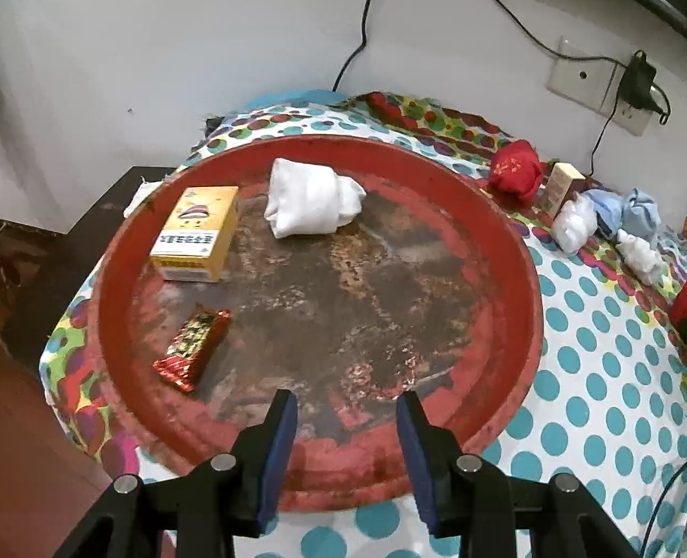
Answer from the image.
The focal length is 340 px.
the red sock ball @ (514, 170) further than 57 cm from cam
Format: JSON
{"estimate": false}
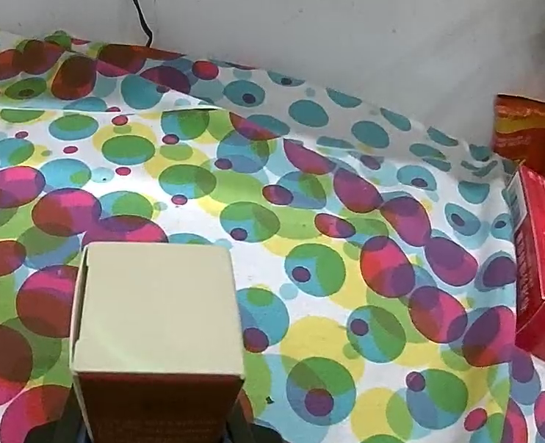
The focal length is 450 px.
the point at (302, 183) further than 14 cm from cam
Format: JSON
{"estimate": true}
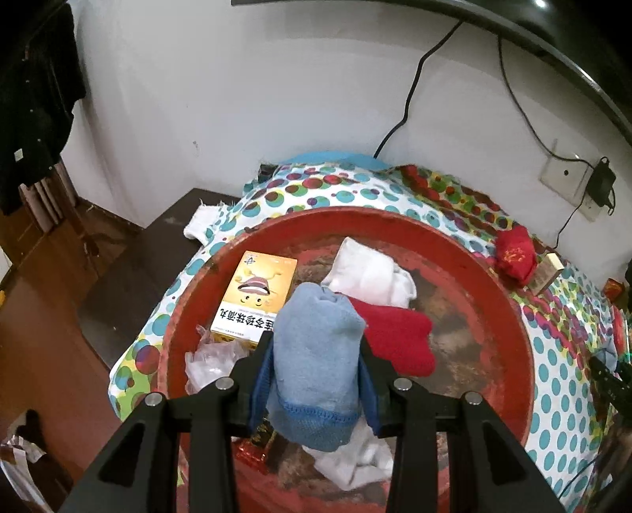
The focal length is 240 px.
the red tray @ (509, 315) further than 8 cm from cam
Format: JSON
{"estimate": true}
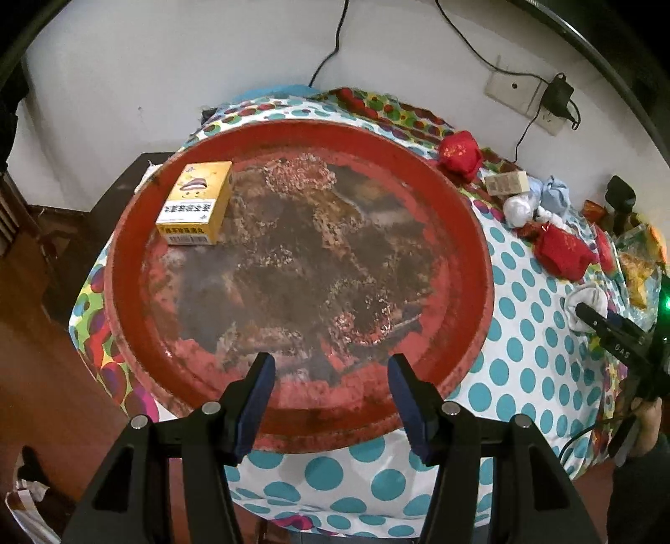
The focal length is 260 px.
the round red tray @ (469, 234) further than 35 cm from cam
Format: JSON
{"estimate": false}
